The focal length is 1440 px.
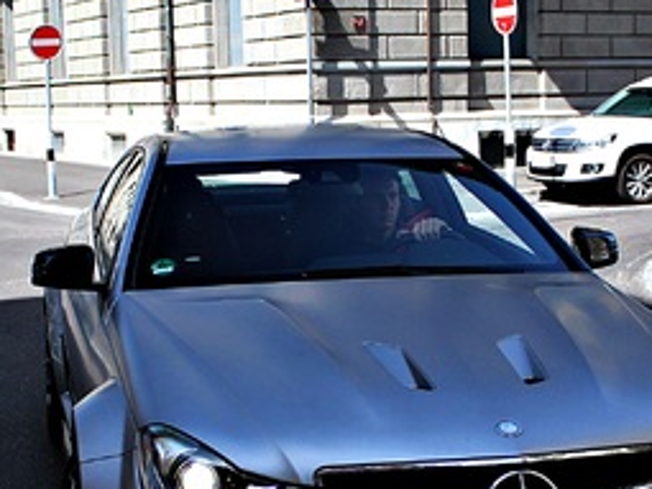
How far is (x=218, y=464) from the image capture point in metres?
3.41

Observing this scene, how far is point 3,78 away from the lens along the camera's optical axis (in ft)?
141

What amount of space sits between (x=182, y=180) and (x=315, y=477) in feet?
6.88

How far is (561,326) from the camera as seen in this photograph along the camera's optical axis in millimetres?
4162

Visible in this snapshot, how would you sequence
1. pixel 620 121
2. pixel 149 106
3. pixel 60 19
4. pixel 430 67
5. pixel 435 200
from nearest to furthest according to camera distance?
pixel 435 200, pixel 620 121, pixel 430 67, pixel 149 106, pixel 60 19

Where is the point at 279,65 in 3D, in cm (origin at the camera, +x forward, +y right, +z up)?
(2730, -87, 336)

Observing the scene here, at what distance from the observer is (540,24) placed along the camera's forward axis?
28.7m

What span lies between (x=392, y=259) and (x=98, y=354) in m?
1.05

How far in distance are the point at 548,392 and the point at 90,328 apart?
183 cm

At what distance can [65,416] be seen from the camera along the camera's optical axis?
18.0 ft

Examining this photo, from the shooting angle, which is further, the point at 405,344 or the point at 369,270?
the point at 369,270

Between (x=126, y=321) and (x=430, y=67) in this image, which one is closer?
(x=126, y=321)

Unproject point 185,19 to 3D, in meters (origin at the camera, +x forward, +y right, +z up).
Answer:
(30.97, -3.00, 4.78)

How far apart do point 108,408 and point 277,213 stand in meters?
1.33

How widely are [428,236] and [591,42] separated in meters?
25.0

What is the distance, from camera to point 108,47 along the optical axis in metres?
35.1

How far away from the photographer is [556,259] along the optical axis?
5.04 m

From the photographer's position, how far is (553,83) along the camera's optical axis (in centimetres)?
2881

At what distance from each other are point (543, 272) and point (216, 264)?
110 cm

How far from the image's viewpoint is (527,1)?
28747mm

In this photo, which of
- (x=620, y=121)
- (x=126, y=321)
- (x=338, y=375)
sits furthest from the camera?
(x=620, y=121)

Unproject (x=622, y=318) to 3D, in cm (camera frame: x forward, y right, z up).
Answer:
(434, 89, -22)

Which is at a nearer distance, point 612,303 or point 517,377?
point 517,377
